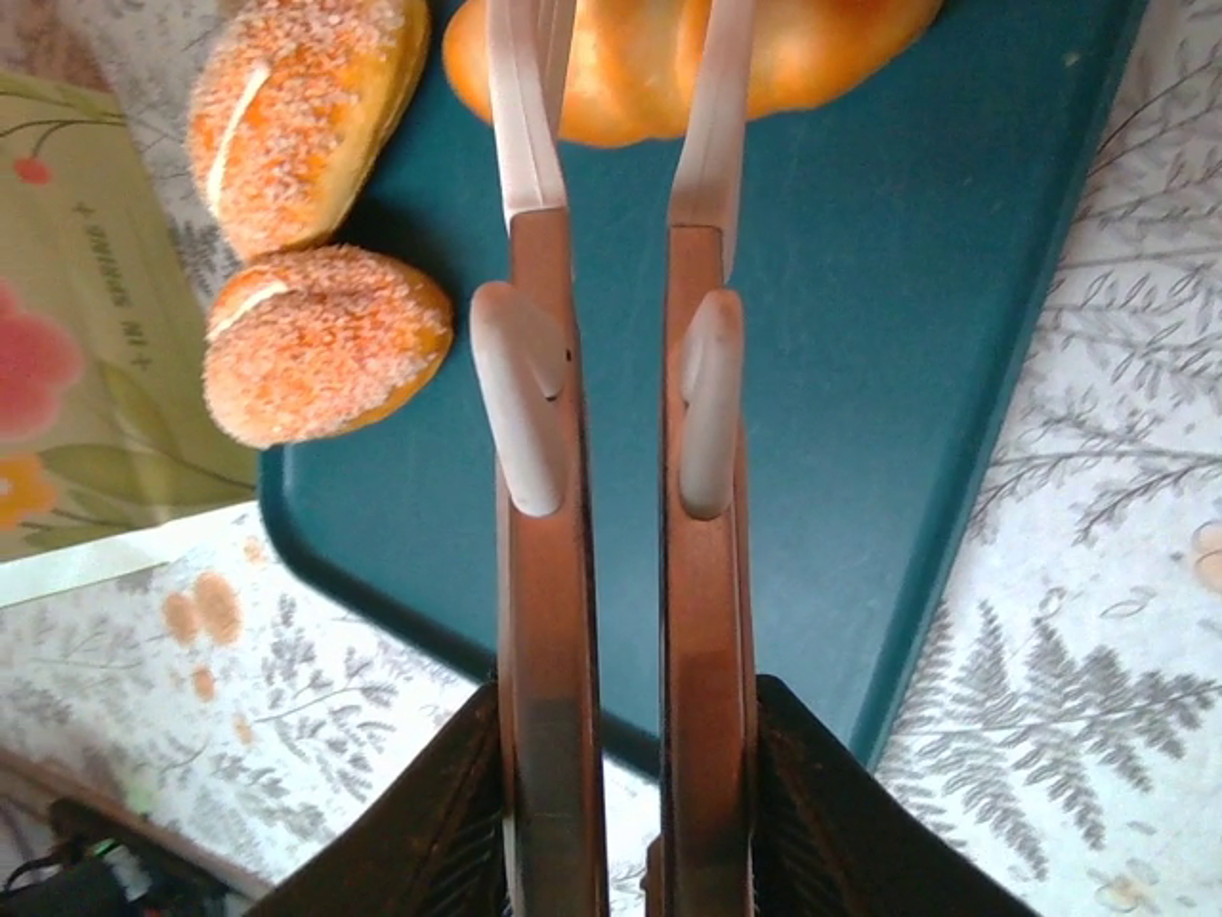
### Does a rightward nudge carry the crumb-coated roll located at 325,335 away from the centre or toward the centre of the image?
toward the centre

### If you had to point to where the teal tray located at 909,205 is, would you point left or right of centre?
right

